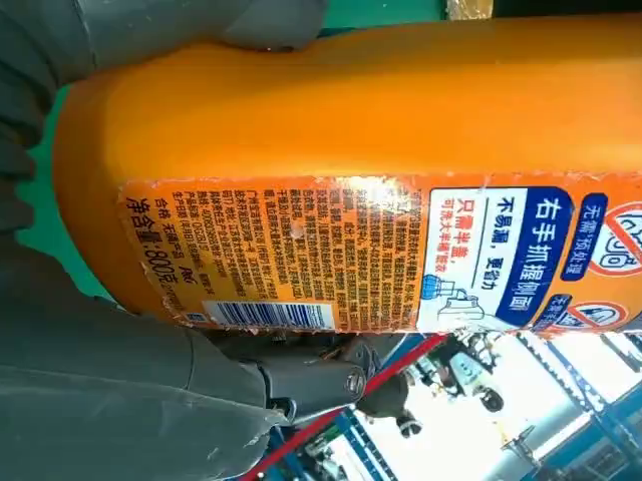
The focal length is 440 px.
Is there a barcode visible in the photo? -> Yes, there is.
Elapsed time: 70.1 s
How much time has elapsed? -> 70.1 s
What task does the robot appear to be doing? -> It seems to be grasping or handling a container with its dark gripper.
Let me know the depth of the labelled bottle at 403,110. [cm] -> 10 cm.
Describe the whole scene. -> A large orange bottle with a label covered in Chinese text lies sideways across the view, next to dark gripper fingers. Part of a green surface shows behind it. In the lower right, a bright, blurry background holds a red strip, blue structures and assorted equipment.
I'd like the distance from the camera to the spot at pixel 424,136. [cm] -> 10 cm.
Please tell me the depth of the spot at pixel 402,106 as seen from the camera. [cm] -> 10 cm.
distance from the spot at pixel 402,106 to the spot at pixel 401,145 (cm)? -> 1 cm.
